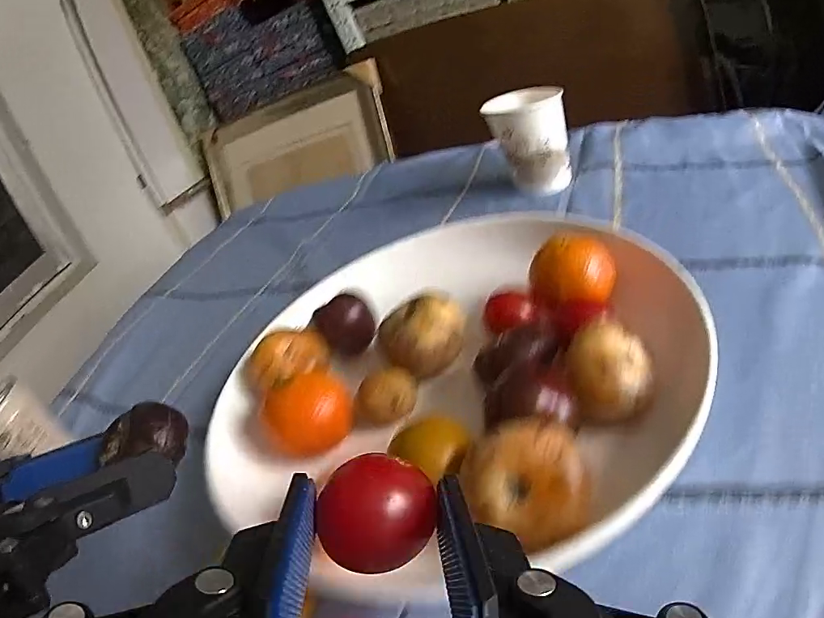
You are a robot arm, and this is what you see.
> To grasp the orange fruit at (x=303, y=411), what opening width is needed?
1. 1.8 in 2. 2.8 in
1.
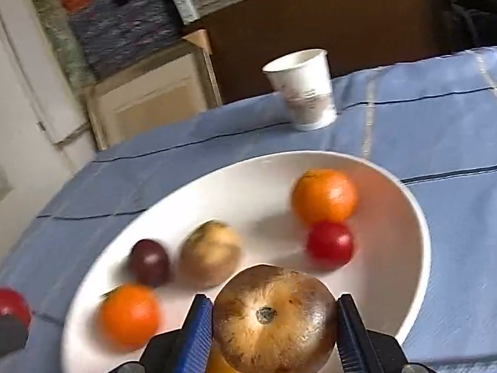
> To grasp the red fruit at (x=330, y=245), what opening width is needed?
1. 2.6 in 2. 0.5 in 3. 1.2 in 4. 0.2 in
3.
